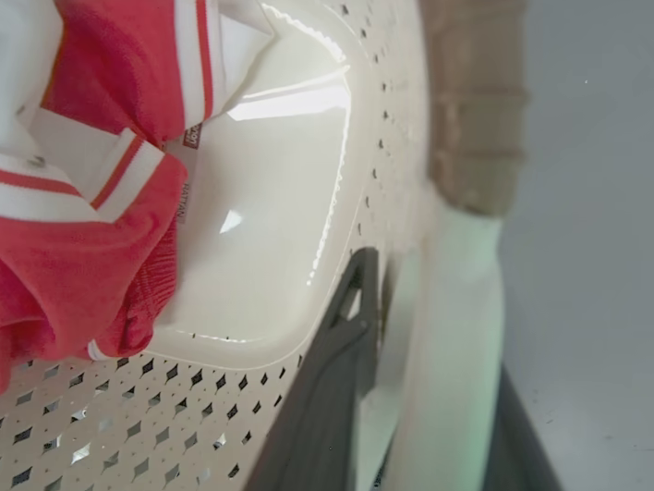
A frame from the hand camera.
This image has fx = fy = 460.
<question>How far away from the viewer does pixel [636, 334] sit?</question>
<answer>roughly 32.9 cm</answer>
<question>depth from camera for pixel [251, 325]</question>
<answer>roughly 26.9 cm</answer>
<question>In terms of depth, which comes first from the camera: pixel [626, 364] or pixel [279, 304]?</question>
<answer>pixel [279, 304]</answer>
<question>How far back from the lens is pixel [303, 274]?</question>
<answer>roughly 26.1 cm</answer>
